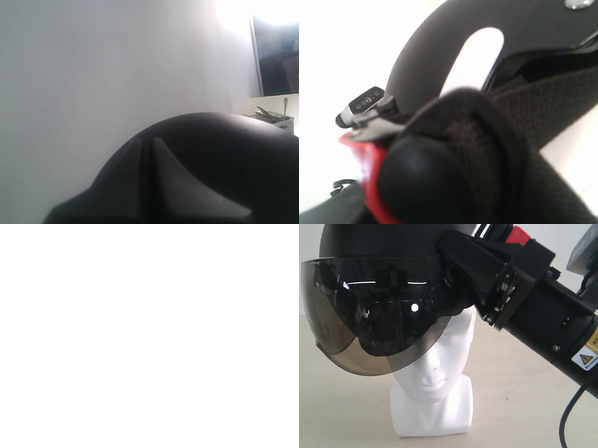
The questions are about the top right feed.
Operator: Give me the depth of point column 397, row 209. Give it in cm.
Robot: ~6.4 centimeters
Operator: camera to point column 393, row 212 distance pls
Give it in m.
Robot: ~0.063 meters
